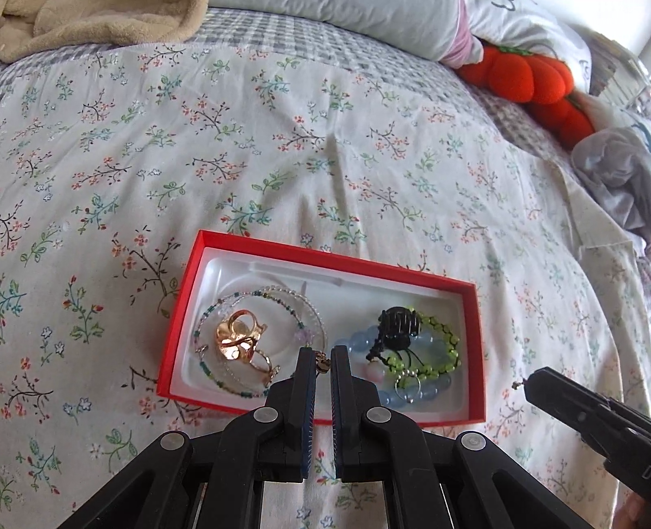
Prompt: I want the one farther from the camera, the surface at x=505, y=391 or the surface at x=221, y=312. Tell me briefly.
Response: The surface at x=505, y=391.

Prompt: Estimate depth: the surface at x=475, y=372. Tell me briefly.
Response: Around 6.5 inches.

Prompt: the depth at the surface at x=248, y=169? Tell me briefly.
Response: Roughly 10.5 inches.

